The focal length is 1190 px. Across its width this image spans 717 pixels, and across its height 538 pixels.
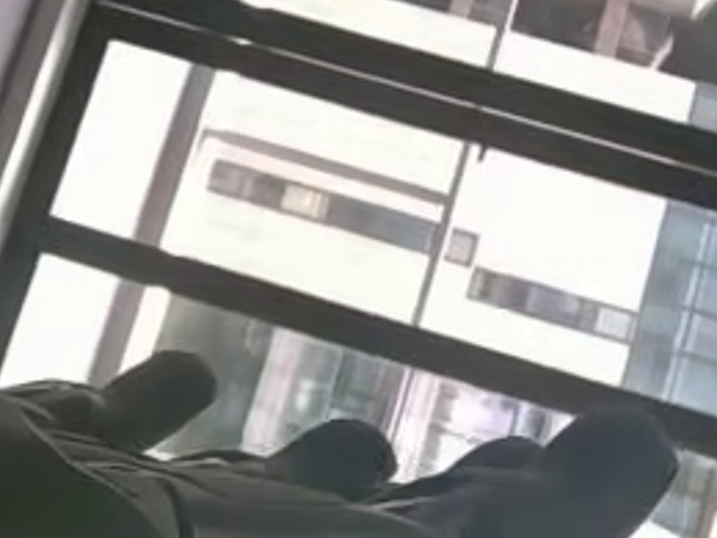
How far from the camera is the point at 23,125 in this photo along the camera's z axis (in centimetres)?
240.1

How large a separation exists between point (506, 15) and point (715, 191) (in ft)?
1.947

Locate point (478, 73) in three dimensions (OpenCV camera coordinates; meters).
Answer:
(0.263, -0.433, 2.587)

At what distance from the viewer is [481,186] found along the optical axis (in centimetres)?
256.6

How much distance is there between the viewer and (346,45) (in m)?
2.626

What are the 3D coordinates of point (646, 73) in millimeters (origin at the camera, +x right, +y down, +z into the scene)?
(626, -429, 2559)

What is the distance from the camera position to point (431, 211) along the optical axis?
2.570 metres

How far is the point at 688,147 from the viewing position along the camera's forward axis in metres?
2.519

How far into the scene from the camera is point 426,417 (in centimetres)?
251.2

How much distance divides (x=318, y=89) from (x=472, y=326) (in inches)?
24.48

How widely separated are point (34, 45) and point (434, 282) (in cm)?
97.2

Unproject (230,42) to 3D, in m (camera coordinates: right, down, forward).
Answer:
(-0.290, -0.513, 2.646)

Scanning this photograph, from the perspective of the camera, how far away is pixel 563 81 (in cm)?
257.9

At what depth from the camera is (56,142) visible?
8.539 feet

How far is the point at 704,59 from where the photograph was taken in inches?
100.27
